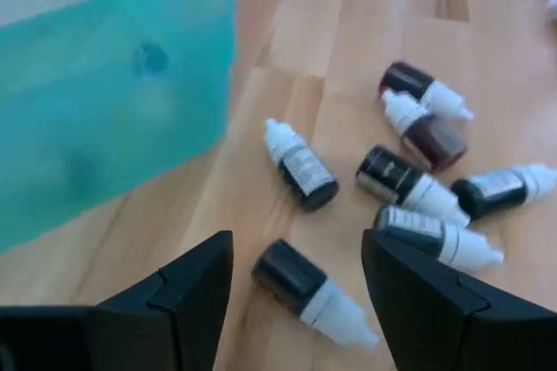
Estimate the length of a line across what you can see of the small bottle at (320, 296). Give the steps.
Real size ≈ 1.7 cm
Endpoints: (301, 320), (333, 282)
Apparent size = sqrt((333 - 301)^2 + (320 - 282)^2) = 50 px
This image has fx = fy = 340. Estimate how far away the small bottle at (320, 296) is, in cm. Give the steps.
Distance from the camera = focal length * real size / apparent size = 340 * 1.7 / 50 = 11.6 cm
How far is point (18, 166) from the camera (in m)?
0.108
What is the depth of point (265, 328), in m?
0.123
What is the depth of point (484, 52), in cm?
20.8
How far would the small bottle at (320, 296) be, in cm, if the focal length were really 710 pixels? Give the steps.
Distance from the camera = focal length * real size / apparent size = 710 * 1.7 / 50 = 24.1 cm
